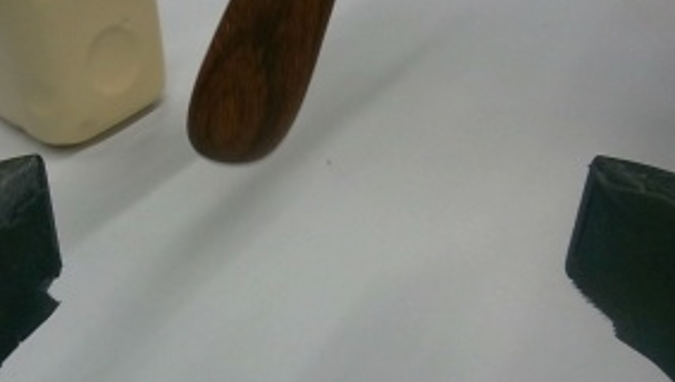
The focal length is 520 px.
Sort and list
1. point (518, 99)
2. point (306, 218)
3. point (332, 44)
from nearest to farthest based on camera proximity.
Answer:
point (306, 218), point (518, 99), point (332, 44)

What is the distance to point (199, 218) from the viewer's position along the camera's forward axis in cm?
22.9

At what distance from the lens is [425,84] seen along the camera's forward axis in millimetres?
334

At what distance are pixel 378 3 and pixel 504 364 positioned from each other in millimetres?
314

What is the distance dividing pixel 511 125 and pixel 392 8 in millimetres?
162

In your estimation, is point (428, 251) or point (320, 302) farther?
point (428, 251)

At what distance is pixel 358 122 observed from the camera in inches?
11.63

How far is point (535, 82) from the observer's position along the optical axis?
1.129 ft

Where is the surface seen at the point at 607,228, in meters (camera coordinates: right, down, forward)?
(0.038, 0.005, 0.078)

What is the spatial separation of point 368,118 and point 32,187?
243 mm

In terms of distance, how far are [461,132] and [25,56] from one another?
0.22m

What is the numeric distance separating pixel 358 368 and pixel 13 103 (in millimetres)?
205

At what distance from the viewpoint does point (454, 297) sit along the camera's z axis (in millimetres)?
211

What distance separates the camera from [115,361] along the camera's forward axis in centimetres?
17.4

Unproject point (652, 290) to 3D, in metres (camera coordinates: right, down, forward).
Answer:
(0.042, 0.013, 0.075)

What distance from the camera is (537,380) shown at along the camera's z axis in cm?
18.8

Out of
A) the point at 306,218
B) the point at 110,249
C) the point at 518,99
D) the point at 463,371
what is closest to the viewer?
the point at 463,371

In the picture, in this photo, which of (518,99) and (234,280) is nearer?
(234,280)

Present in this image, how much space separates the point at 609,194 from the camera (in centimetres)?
7.7

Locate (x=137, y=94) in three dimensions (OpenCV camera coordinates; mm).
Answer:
(-107, -52, 266)

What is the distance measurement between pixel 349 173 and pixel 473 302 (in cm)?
8.8

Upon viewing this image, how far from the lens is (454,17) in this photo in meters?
0.41

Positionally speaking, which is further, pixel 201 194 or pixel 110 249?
pixel 201 194
